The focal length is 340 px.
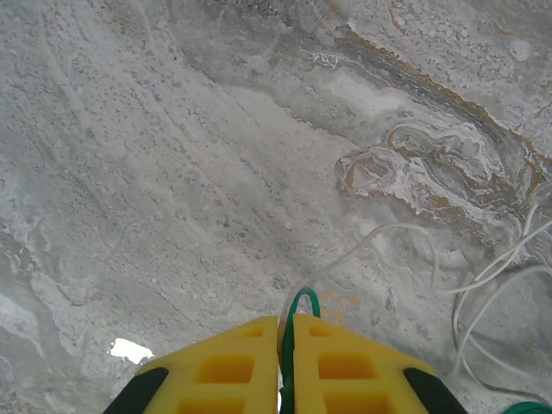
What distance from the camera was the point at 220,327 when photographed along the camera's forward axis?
0.150 metres

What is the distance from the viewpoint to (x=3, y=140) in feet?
0.465

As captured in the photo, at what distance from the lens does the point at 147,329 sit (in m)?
0.147

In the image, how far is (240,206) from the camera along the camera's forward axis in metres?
0.151

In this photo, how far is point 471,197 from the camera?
16.0 cm

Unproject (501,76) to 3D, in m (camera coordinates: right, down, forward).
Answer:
(0.107, -0.063, 0.161)

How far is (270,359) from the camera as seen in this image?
67mm

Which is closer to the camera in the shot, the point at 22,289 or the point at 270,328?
the point at 270,328

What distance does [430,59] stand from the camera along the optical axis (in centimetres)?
15.8

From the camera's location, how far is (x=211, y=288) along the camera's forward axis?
0.150 m

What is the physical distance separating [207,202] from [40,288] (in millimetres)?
80

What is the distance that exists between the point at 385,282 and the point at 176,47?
0.466 ft

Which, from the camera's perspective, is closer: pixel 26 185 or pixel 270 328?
pixel 270 328

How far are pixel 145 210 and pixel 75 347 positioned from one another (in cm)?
6.6

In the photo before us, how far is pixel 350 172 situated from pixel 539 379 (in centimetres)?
13.7

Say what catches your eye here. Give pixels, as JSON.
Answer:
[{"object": "green cable", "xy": [288, 354]}]

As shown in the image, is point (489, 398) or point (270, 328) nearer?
point (270, 328)

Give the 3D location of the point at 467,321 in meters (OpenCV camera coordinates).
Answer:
(0.090, 0.054, 0.160)
